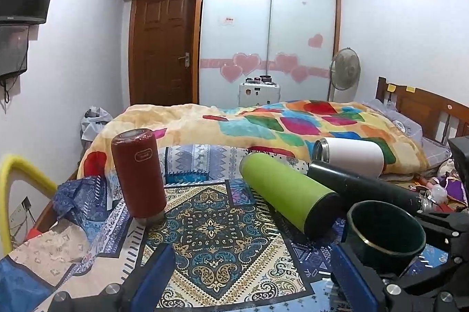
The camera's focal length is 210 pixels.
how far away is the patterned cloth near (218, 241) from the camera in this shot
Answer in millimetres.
Around 248 millimetres.
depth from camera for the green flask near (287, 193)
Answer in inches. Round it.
Maybe 10 inches.
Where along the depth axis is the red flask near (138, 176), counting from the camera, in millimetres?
221 millimetres from the camera.
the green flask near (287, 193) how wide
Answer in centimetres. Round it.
6 centimetres wide.
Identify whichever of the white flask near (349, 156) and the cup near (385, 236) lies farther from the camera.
It would be the white flask.
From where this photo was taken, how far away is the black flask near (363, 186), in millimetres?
It's roughly 272 millimetres from the lens.
